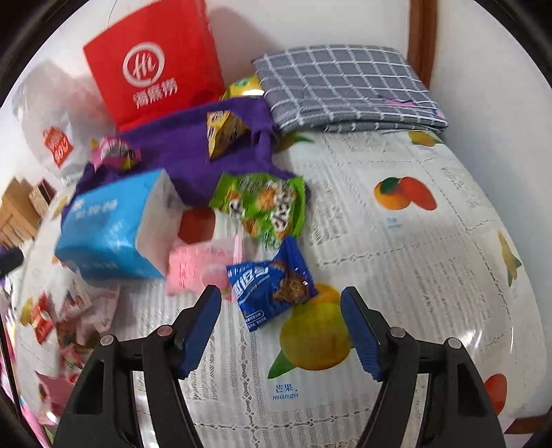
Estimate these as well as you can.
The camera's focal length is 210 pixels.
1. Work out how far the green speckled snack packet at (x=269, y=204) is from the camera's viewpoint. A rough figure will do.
Around 16 cm
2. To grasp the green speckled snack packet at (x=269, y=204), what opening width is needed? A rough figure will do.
Around 5 cm
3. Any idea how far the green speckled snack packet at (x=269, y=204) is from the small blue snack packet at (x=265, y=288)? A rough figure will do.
Around 6 cm
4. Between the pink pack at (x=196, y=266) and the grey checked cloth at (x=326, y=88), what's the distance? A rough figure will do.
Around 33 cm
